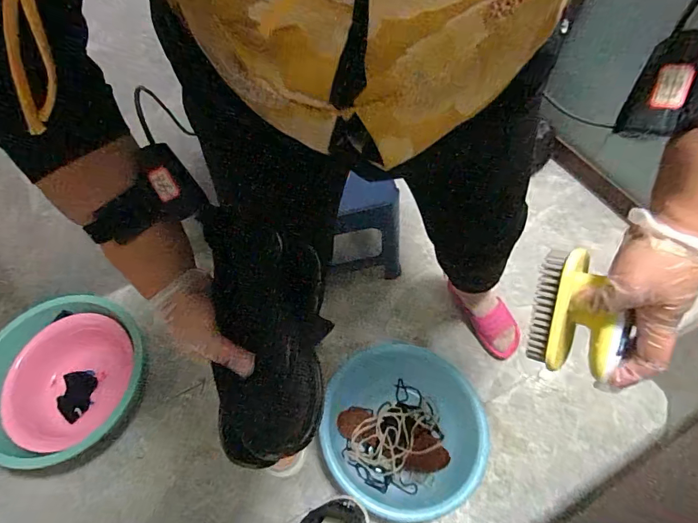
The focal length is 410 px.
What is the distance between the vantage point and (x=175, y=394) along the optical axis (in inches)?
40.16

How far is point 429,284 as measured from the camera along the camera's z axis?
1260 mm

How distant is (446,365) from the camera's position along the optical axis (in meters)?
1.118

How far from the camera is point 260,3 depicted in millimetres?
230

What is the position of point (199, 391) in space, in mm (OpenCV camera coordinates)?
(-391, 340, 1026)

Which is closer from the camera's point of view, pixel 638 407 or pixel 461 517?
pixel 461 517

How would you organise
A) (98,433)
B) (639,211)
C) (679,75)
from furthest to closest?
(98,433) → (639,211) → (679,75)

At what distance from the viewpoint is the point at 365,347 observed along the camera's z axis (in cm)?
113.4

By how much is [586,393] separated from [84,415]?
50.71 inches

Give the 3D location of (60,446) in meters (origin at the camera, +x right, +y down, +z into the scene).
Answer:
(-0.715, 0.459, 0.943)

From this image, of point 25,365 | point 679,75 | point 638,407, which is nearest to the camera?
point 679,75

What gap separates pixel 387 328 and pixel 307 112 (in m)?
0.907

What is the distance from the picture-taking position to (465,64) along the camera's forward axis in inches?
12.08

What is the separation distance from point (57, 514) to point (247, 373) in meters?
0.932

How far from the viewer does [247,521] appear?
90.1cm

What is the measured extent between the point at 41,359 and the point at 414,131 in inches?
44.14

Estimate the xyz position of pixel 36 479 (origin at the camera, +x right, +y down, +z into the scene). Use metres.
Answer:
(-0.769, 0.536, 0.930)

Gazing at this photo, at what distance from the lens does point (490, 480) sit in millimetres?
964

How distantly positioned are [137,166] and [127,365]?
2.898 ft

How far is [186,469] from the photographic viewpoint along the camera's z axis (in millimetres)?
940

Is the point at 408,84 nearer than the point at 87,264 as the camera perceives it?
Yes

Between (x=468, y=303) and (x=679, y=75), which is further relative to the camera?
(x=468, y=303)

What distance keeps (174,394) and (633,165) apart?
46.14 inches
